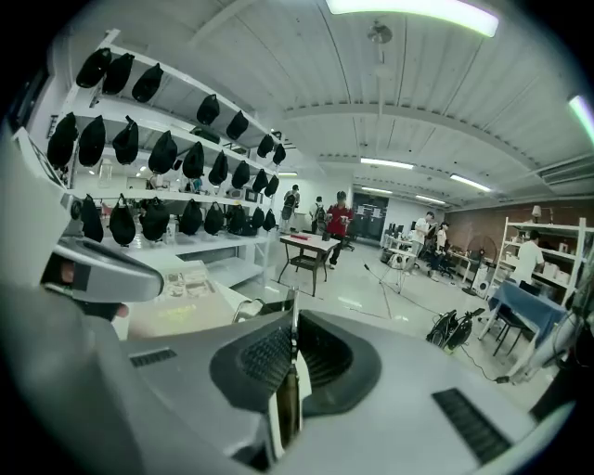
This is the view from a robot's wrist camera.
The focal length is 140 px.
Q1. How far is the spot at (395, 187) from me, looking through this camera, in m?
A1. About 4.13 meters

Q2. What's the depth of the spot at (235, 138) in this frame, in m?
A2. About 1.02 meters

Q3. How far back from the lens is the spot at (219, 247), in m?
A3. About 1.17 meters

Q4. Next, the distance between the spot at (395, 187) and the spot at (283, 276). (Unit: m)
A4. About 4.74 meters

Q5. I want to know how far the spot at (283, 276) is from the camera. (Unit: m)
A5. About 2.15 meters

